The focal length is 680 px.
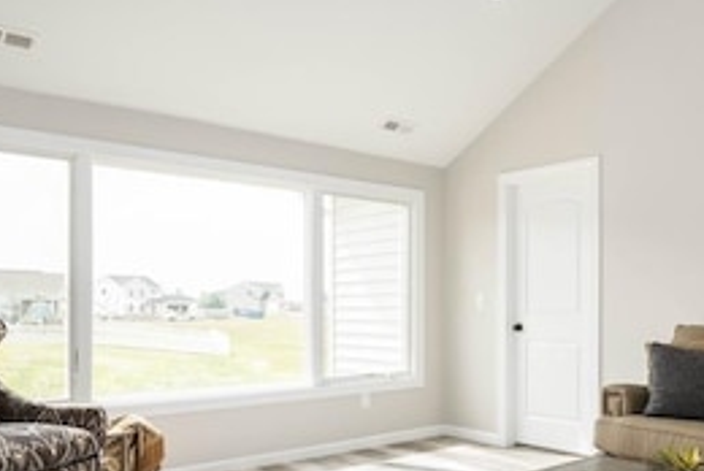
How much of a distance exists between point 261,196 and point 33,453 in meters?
2.49

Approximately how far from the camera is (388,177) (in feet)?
18.8

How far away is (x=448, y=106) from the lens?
17.3ft

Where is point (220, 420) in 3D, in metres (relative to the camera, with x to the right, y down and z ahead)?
(-0.83, 1.27, 4.71)

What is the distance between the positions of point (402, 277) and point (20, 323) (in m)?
2.70

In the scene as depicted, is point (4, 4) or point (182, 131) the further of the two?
point (182, 131)

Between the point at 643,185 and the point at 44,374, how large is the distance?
3.84 meters

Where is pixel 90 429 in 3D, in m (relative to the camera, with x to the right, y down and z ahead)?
(-1.24, 0.99, 3.64)

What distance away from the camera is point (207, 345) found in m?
4.89

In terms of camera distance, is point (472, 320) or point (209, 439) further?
point (472, 320)

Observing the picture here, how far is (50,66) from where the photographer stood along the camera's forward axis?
4291mm

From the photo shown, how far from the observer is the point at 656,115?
433 centimetres

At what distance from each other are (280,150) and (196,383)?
68.3 inches

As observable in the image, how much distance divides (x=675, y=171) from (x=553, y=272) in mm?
1218

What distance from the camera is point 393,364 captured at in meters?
5.71

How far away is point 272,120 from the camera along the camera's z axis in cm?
505

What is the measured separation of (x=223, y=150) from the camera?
16.5 feet

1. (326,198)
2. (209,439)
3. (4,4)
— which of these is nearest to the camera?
(4,4)

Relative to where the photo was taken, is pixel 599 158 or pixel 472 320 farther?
pixel 472 320

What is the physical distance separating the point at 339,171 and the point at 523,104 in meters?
1.51

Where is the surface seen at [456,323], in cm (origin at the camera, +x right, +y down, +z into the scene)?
(93, 77, 578)

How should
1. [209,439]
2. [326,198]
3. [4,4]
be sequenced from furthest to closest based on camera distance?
1. [326,198]
2. [209,439]
3. [4,4]

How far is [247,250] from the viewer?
517cm
